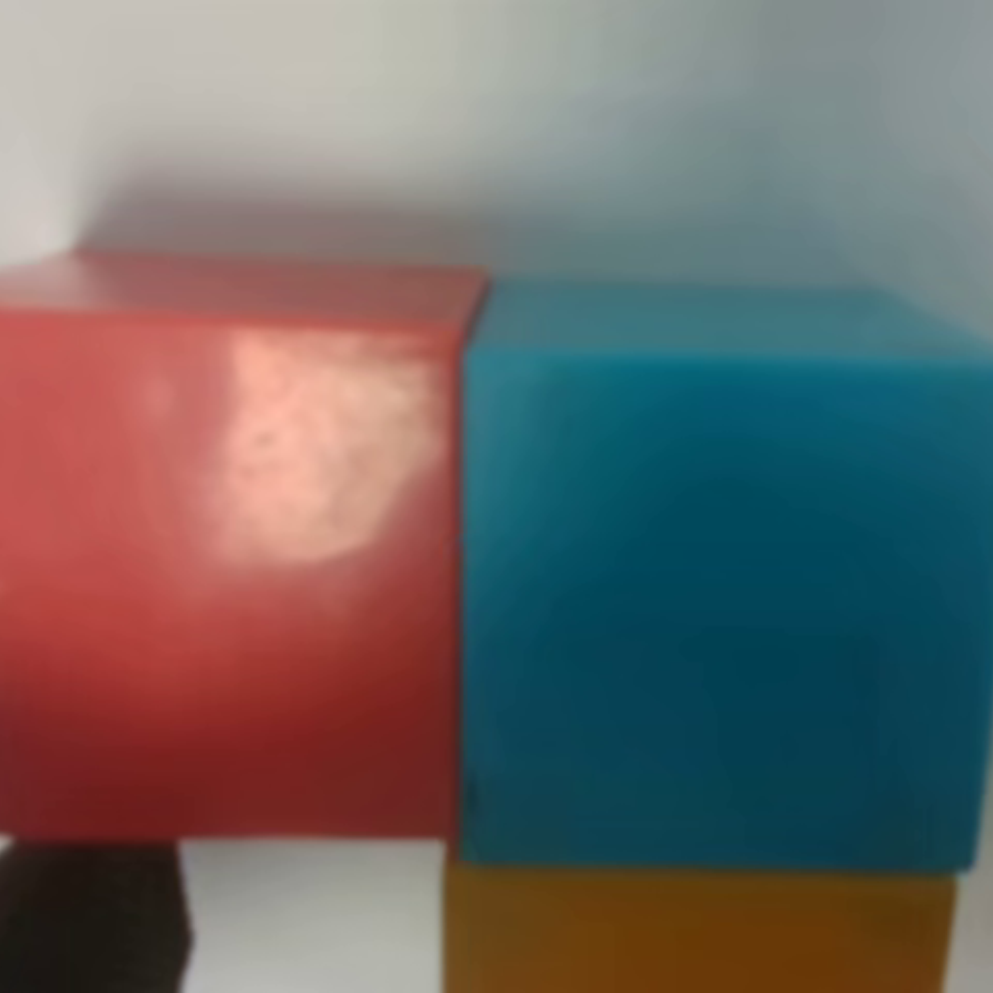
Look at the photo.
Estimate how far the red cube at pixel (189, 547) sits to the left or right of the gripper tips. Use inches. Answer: 1.3 inches to the left
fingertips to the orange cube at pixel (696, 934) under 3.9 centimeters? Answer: yep
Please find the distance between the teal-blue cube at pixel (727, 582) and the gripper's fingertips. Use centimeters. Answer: approximately 3.6 centimeters
